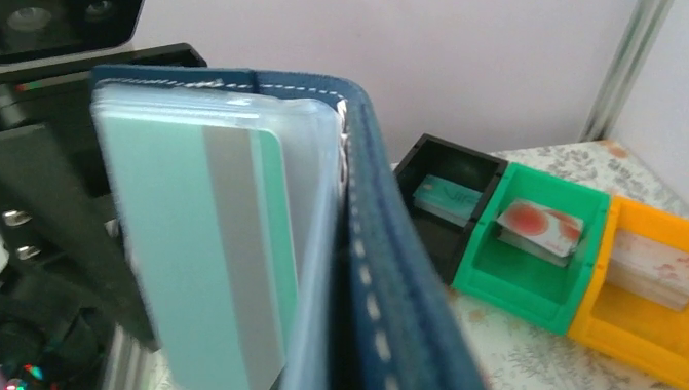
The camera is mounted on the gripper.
Which is farther from the spot the photo was taken from, pixel (139, 266) or pixel (379, 216)?
pixel (139, 266)
What is the direct line distance between pixel (144, 215) and pixel (598, 312)? (Unit: centimetres) Just the number.
52.1
what depth is pixel (239, 10) at
(Unit: centimetres) Just the number.
54.1
Compared with pixel (212, 351), is pixel (598, 312) farther from the camera?
yes
